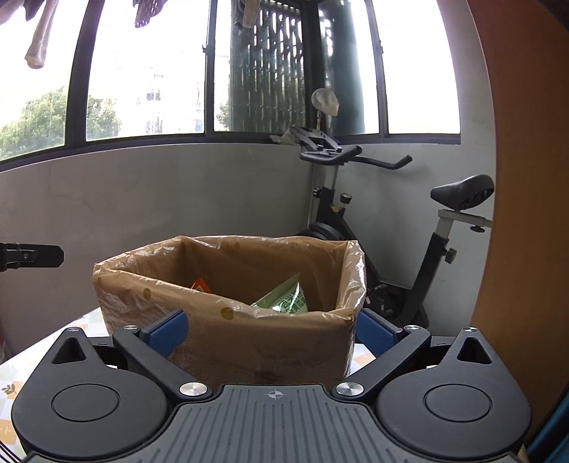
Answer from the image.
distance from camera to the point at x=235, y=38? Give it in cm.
133.5
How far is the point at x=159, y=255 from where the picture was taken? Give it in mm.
378
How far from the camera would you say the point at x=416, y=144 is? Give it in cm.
101.4
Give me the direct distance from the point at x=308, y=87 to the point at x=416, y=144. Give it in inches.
38.4
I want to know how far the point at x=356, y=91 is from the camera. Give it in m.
1.392
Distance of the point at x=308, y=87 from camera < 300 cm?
yep
